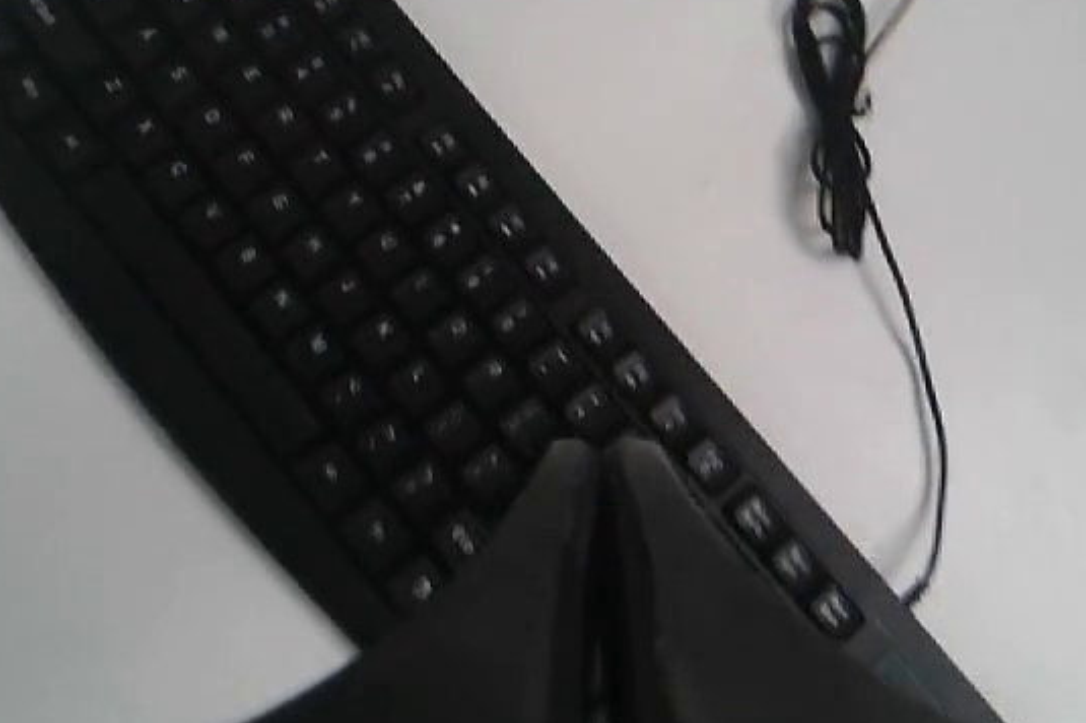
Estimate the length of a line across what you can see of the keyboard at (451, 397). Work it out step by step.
Actual span ≈ 14.5 cm
Edge pixels: (269, 551), (611, 264)
Span in the image = √((611 − 269)² + (551 − 264)²) = 446 px
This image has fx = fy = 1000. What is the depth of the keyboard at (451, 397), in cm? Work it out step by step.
Distance from the camera = focal length × actual span ÷ span in the image = 1000 × 14.5 ÷ 446 = 32.5 cm
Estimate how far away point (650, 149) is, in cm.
38.3
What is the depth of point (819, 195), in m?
0.39
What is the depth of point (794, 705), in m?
0.06
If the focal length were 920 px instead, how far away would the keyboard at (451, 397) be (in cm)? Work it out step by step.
Distance from the camera = focal length × actual span ÷ span in the image = 920 × 14.5 ÷ 446 = 29.9 cm
